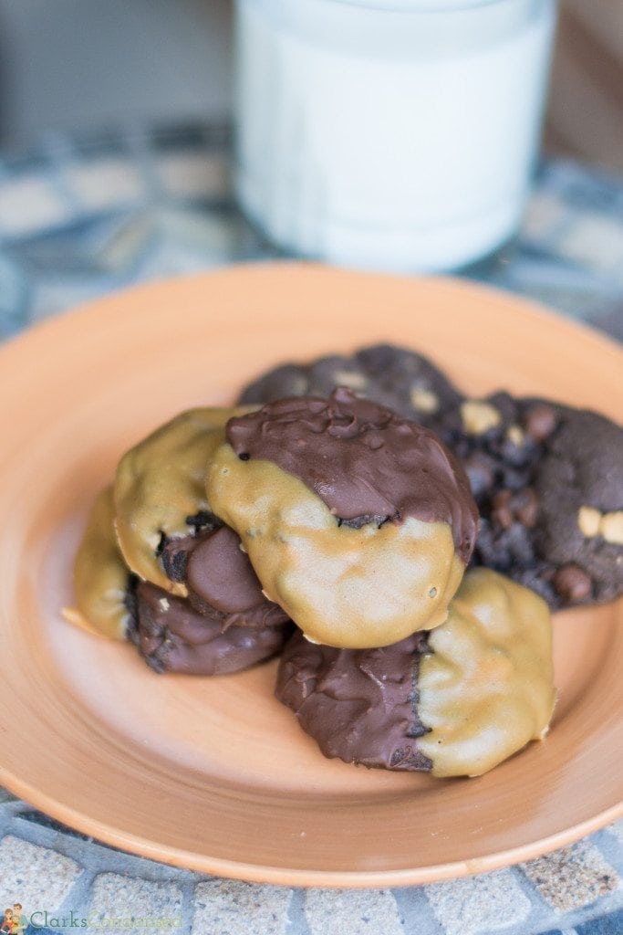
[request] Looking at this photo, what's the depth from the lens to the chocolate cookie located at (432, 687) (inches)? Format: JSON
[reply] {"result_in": 12.7}
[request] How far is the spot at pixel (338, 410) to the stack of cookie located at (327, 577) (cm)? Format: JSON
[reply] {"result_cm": 4.3}
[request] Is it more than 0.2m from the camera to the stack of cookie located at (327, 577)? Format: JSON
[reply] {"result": true}
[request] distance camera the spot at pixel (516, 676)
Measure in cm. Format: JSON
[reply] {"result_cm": 32.7}
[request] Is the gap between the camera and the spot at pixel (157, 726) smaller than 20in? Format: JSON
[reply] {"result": true}
